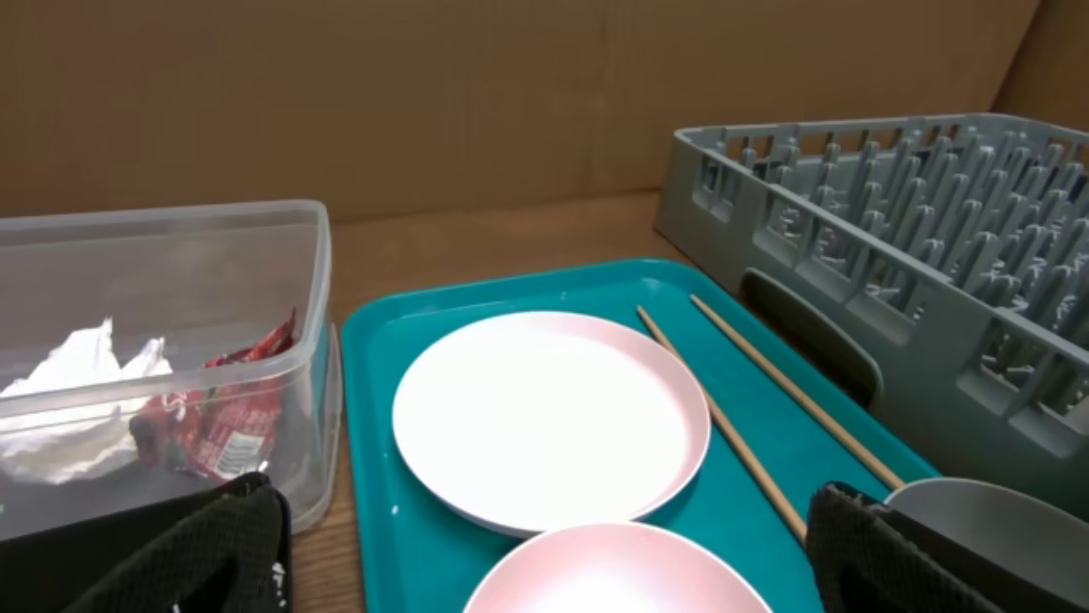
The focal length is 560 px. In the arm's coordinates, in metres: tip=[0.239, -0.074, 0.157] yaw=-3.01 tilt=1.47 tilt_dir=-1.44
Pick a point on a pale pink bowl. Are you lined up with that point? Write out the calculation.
Pale pink bowl: at (625, 567)
Spot straight below the gripper: below the picture
Offset right in the picture ≈ 0.040 m
Offset up in the picture ≈ 0.073 m
Picture right, in the arm's axes = (cos(yaw), sin(yaw)) = (cos(-3.01), sin(-3.01)) = (-0.991, -0.131)
Picture up, in the arm's axes = (-sin(yaw), cos(yaw)) = (0.131, -0.991)
Move = offset right × picture right + offset up × picture up = 0.040 × (-0.991, -0.131) + 0.073 × (0.131, -0.991) = (-0.030, -0.078) m
New position = tip + move = (0.239, -0.074) + (-0.030, -0.078) = (0.209, -0.152) m
Length of the move = √((-0.030)² + (-0.078)²) = 0.084 m
Lined up (within 0.02 m)? 0.084 ≥ 0.02, so no
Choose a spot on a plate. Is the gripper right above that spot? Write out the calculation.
Plate: at (553, 423)
Spot straight below the gripper: below the picture
Offset right in the picture ≈ 0.013 m
Offset up in the picture ≈ 0.188 m
Picture right, in the arm's axes = (cos(yaw), sin(yaw)) = (cos(-3.01), sin(-3.01)) = (-0.991, -0.131)
Picture up, in the arm's axes = (-sin(yaw), cos(yaw)) = (0.131, -0.991)
Move = offset right × picture right + offset up × picture up = 0.013 × (-0.991, -0.131) + 0.188 × (0.131, -0.991) = (0.012, -0.188) m
New position = tip + move = (0.239, -0.074) + (0.012, -0.188) = (0.251, -0.262) m
Length of the move = √(0.012² + (-0.188)²) = 0.188 m
Lined up (within 0.02 m)? 0.188 ≥ 0.02, so no
